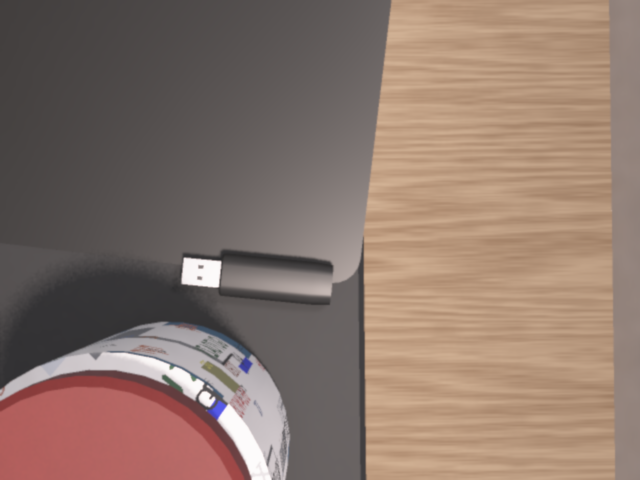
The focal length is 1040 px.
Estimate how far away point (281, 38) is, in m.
0.334
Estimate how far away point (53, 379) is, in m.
0.213
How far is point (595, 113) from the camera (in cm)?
119.3
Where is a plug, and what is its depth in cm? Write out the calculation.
Pixel: (263, 278)
Edges: (182, 270), (331, 285)
Size in pixels = √((331 - 182)² + (285 - 270)²) = 150 px
Actual size ≈ 4.7 cm
Depth = focal length · actual size / size in pixels = 1040 · 4.7 / 150 = 32.6 cm
